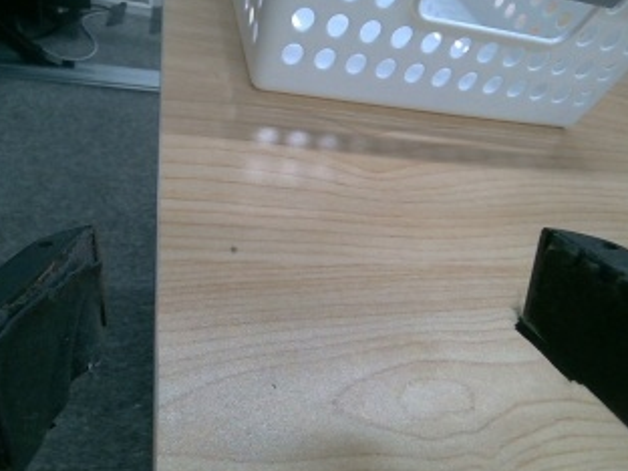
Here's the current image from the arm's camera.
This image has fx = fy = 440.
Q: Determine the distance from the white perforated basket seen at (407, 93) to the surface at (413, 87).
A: 0.4 centimeters
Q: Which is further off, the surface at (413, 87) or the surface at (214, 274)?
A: The surface at (413, 87)
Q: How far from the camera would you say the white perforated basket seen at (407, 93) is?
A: 22.0 centimeters
